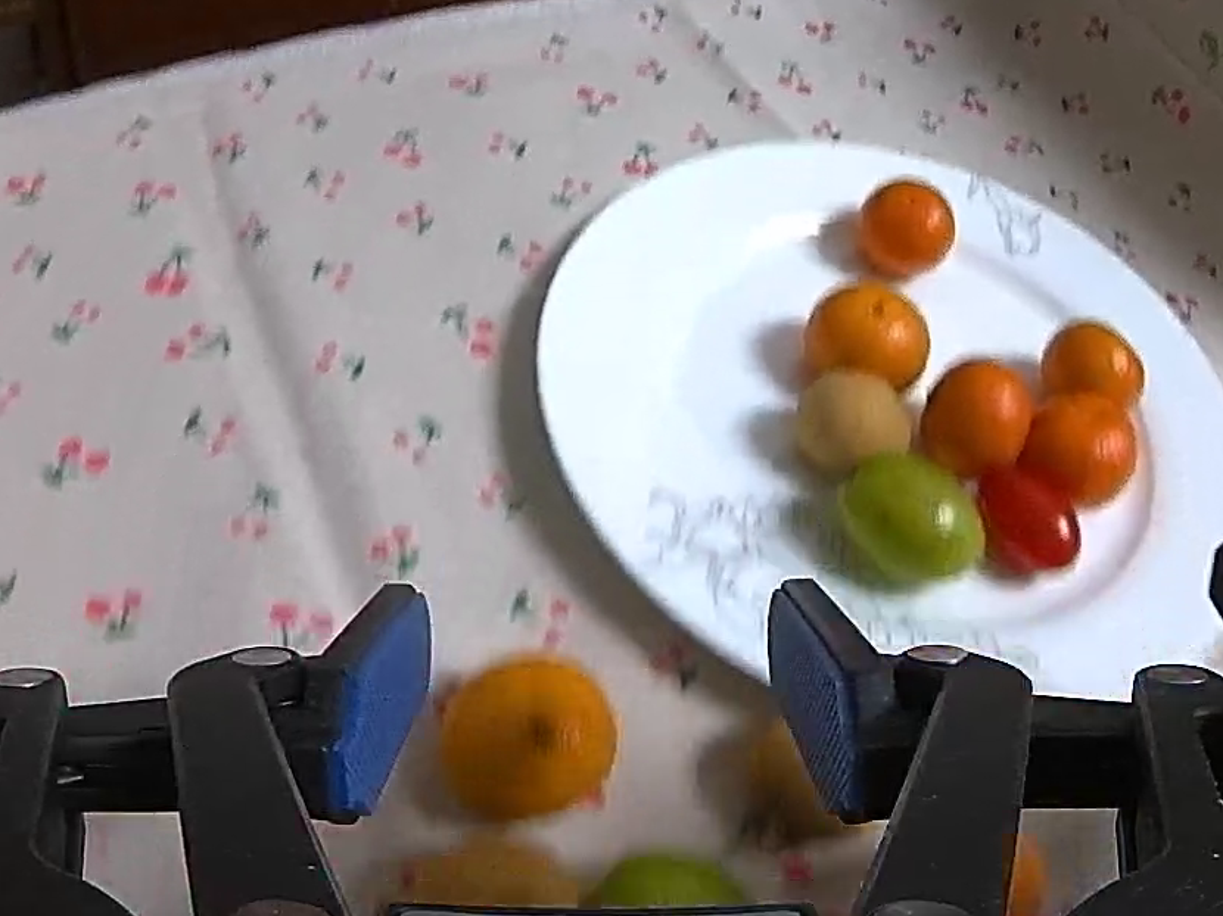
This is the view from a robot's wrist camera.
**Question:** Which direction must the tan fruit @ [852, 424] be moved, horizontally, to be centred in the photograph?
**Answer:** left

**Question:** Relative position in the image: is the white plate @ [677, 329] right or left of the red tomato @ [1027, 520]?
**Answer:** left

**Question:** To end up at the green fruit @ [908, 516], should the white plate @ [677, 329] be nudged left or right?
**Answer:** right

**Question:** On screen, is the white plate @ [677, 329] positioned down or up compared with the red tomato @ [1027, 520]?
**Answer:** up

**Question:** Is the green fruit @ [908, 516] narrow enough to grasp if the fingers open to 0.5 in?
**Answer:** nope

